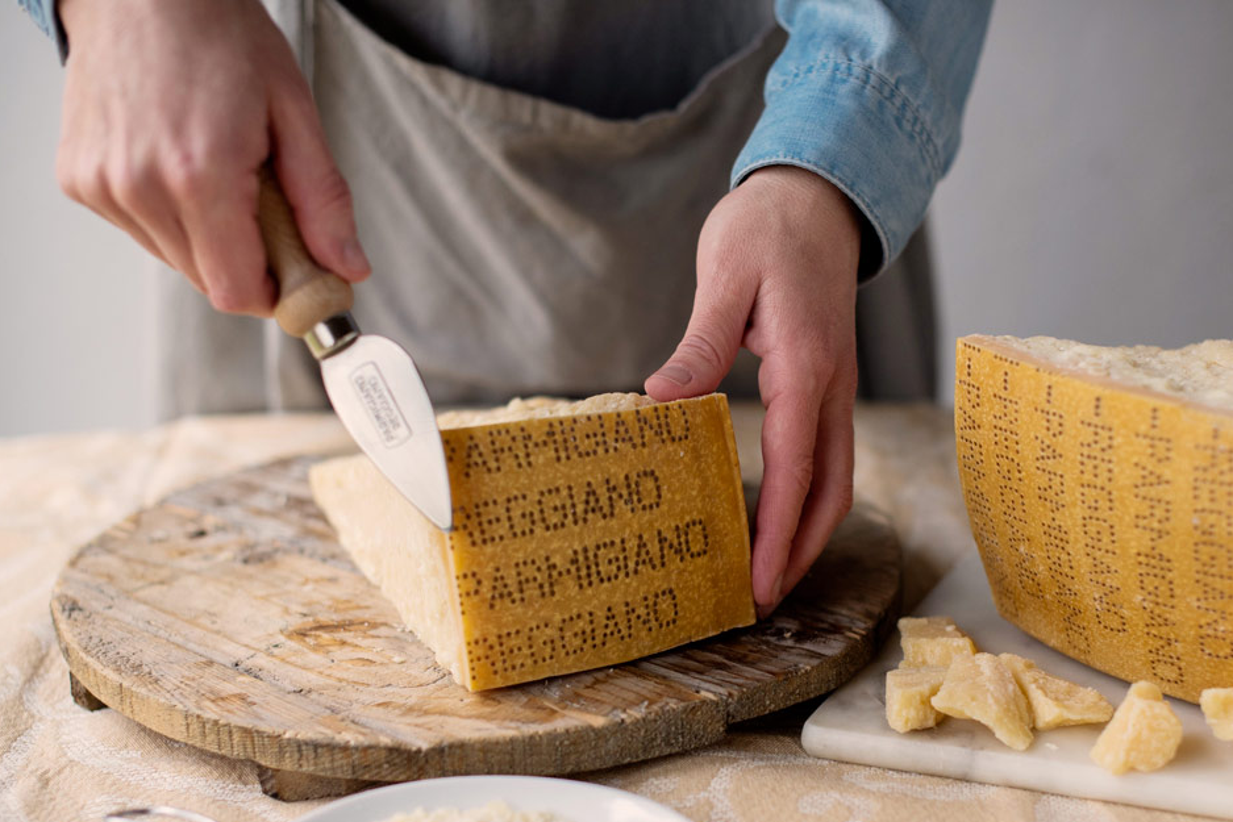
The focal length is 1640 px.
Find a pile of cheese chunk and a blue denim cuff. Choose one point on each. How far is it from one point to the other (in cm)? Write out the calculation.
Pile of cheese chunk: at (1065, 702), depth: about 61.2 cm
Blue denim cuff: at (852, 147), depth: about 74.2 cm
Difference across the image: about 24.7 cm
Depth difference = 74.2 - 61.2 = 13.0 cm
Distance = sqrt(difference across the image^2 + depth difference^2) = sqrt(24.7^2 + 13.0^2) = 27.9 cm
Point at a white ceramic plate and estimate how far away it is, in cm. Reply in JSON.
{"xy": [537, 795], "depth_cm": 55.8}
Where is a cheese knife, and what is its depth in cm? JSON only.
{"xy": [355, 366], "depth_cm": 60.9}
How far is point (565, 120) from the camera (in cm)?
97.5
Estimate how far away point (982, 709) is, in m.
0.603
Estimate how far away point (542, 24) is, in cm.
96.9
